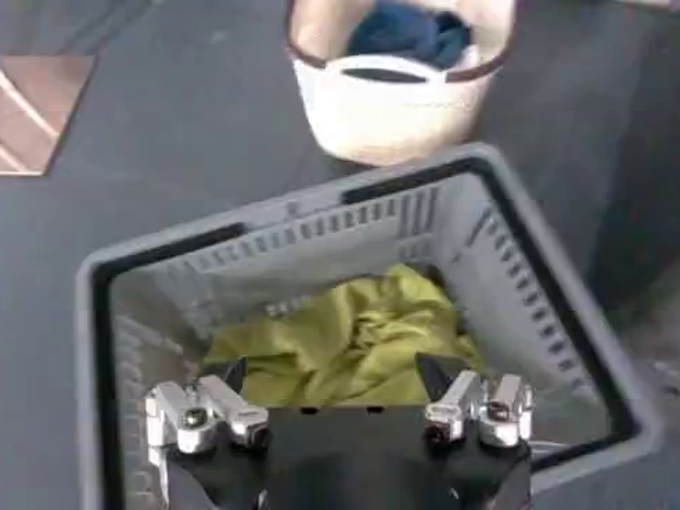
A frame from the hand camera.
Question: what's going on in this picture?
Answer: a gripper is reaching over a grey plastic crate with yellow-green fabric in it, and a cream basket holding dark blue cloth sits behind it on a dark floor.

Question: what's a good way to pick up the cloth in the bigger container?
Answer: pinch a raised fold and lift

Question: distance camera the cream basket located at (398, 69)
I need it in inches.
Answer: 23.0 inches

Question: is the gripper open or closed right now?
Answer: it's open, with its two fingers spread well apart.

